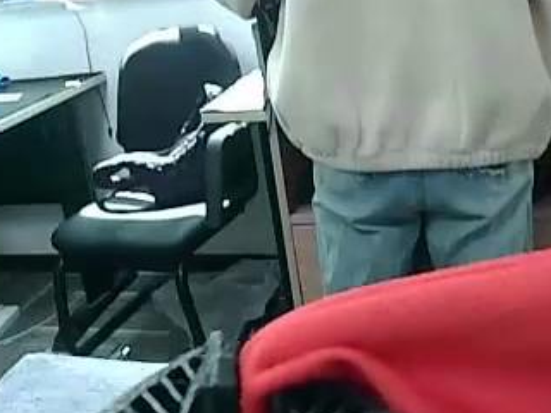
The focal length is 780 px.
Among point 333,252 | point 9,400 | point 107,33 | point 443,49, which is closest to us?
point 9,400

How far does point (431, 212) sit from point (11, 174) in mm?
1858

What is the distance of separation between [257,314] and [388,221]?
123.7cm

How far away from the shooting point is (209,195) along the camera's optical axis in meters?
2.070

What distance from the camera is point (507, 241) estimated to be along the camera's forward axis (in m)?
1.209

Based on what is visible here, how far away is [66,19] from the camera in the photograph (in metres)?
2.593

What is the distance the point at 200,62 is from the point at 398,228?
4.230ft

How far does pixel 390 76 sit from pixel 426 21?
0.090 m

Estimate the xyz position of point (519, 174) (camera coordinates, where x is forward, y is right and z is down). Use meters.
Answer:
(1.170, 0.364, -0.048)

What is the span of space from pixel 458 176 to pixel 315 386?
1.080 meters

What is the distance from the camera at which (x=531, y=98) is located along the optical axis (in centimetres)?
110.3

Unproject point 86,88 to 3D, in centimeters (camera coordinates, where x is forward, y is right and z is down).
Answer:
(253.3, -60.3, -37.7)

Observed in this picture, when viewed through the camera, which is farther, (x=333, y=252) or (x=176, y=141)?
(x=176, y=141)

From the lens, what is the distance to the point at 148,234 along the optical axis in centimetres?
207.7

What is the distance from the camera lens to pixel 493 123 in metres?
1.110

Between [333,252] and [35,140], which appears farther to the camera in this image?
[35,140]

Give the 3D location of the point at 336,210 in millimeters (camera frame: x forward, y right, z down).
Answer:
(1260, 99, 7)

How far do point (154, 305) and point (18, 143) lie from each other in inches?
27.76

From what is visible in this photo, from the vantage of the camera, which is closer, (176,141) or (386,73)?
(386,73)

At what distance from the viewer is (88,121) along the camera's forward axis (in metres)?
2.585

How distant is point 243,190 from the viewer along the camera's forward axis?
2.186 metres

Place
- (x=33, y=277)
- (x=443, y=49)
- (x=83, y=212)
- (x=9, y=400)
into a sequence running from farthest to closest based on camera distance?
1. (x=33, y=277)
2. (x=83, y=212)
3. (x=443, y=49)
4. (x=9, y=400)

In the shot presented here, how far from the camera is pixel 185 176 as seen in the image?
2.220 metres
